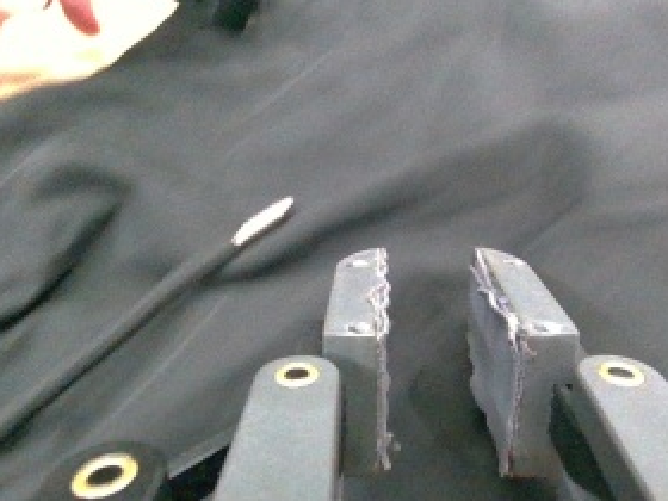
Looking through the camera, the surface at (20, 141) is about 22.5 cm away.
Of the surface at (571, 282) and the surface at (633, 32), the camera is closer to the surface at (571, 282).
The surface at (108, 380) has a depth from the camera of 16.3 cm.
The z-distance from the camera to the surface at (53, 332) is 18.0 cm.
